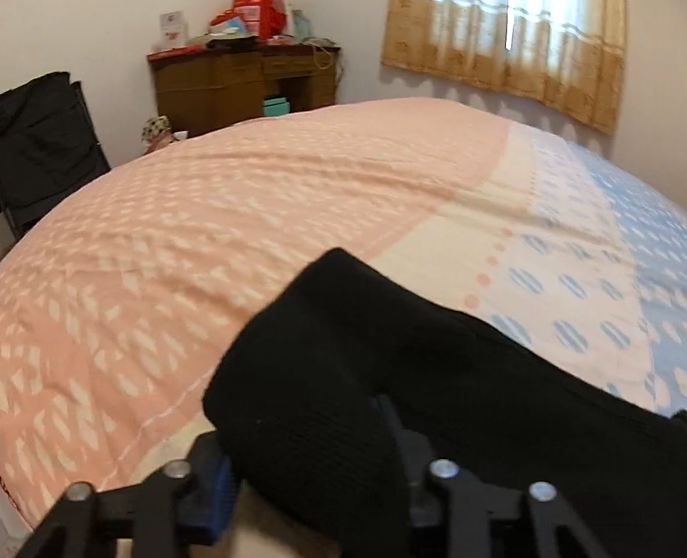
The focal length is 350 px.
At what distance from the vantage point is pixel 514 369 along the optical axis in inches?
4.96

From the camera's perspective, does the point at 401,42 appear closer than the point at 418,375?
No

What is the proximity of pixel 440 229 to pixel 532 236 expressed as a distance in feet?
0.35

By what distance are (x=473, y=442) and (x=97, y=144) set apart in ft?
5.63

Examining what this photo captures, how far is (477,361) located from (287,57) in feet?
6.76

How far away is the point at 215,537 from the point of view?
5.5 centimetres

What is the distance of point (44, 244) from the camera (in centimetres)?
20.0

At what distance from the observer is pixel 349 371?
0.379 feet

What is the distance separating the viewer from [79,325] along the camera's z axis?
136mm

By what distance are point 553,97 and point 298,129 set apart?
193.3 cm

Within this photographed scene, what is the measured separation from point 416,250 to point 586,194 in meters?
0.47

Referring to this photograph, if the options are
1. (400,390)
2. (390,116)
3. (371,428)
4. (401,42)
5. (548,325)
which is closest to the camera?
(371,428)

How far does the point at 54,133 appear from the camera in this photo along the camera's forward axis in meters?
0.98

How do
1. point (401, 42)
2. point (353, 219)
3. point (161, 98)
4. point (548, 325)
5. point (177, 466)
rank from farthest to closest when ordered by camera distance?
point (401, 42)
point (161, 98)
point (353, 219)
point (548, 325)
point (177, 466)

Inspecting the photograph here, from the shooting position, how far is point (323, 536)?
0.276ft

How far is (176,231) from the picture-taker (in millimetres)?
208

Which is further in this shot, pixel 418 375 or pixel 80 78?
pixel 80 78

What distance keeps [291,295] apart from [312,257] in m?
0.07

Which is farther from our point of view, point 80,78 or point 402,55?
point 402,55

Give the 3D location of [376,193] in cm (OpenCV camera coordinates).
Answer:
(3.0, -7.6, 29.7)

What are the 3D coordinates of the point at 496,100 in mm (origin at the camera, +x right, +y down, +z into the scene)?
(977, -1145, 1802)

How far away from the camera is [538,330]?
0.613ft

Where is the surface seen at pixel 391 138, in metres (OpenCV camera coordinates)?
(0.075, -0.211, 0.483)
